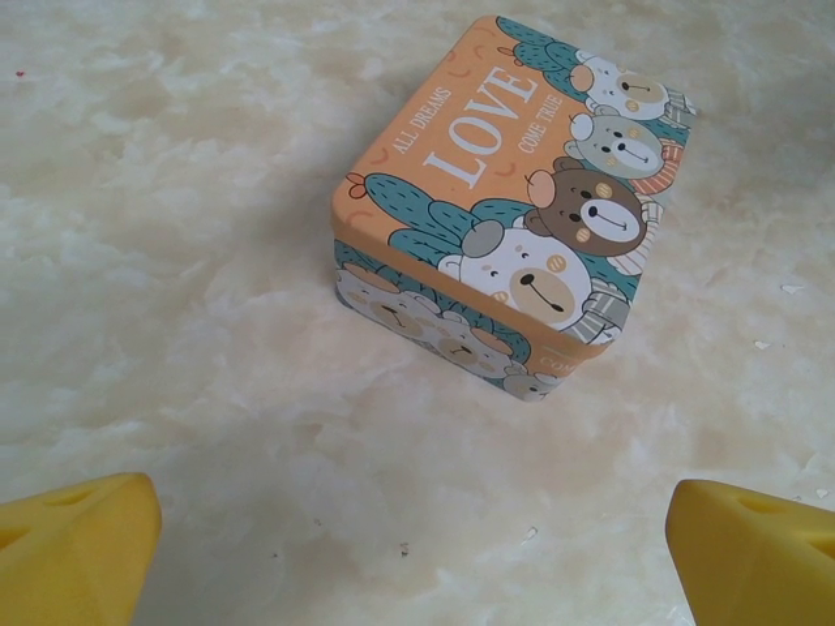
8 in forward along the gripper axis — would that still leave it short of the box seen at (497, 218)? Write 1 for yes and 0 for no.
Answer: 0
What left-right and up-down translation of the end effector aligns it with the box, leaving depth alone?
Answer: Right: 1.4 in and up: 0.6 in
